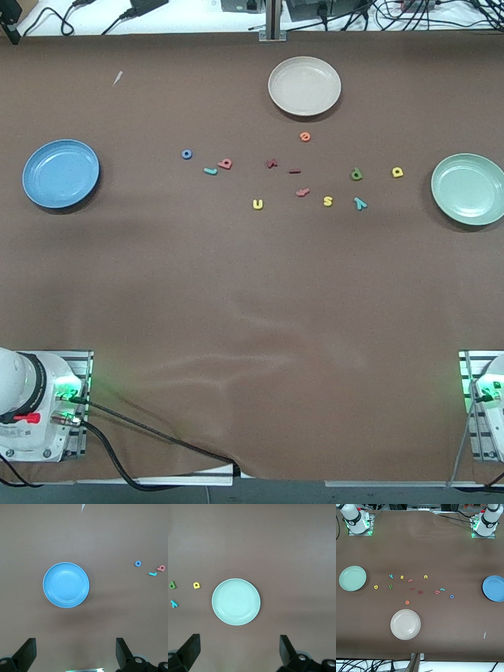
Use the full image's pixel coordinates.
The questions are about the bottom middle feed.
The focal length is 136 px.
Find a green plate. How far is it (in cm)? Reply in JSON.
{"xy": [236, 601], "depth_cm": 57.2}
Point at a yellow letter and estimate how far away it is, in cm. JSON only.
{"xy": [196, 585], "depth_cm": 57.2}
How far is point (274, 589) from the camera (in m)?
0.56
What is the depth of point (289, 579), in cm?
55.2
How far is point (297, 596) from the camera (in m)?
0.56
